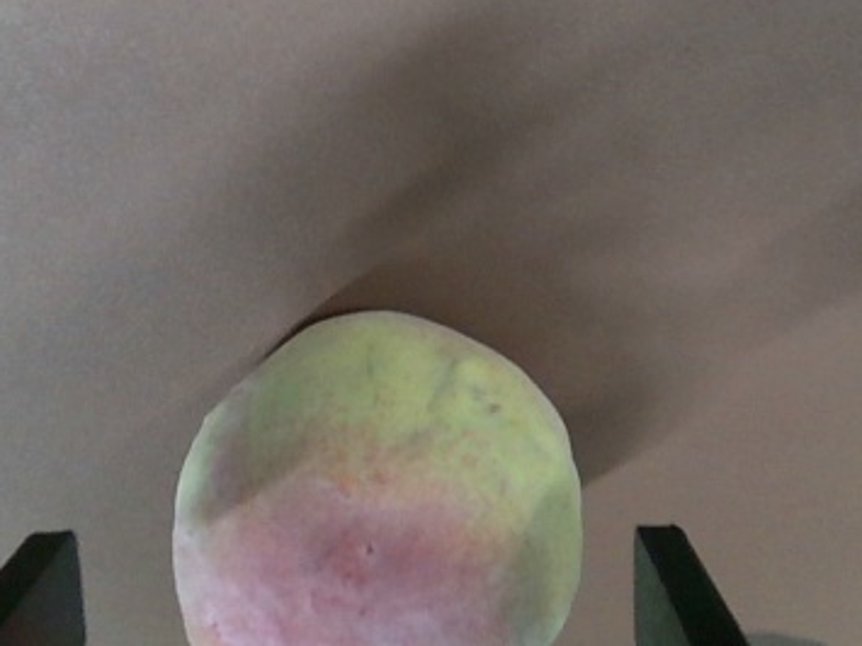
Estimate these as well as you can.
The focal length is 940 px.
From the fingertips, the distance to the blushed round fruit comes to 0.011 meters.
